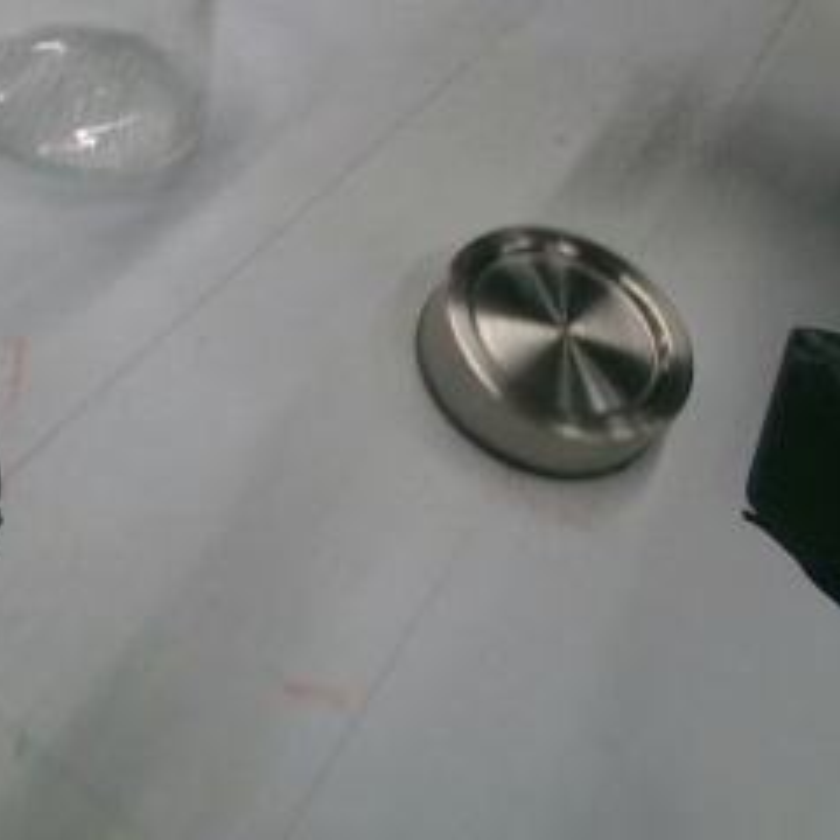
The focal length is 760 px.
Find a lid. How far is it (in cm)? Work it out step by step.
Position in the image: (554, 351)
Edge pixels: (440, 285), (671, 424)
Size in pixels = √((671 - 440)² + (424 - 285)²) = 270 px
Physical size ≈ 6.8 cm
Depth = focal length × physical size / size in pixels = 760 × 6.8 / 270 = 19.1 cm
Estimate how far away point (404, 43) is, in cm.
28.9
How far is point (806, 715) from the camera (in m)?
0.177
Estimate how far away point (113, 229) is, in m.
0.209
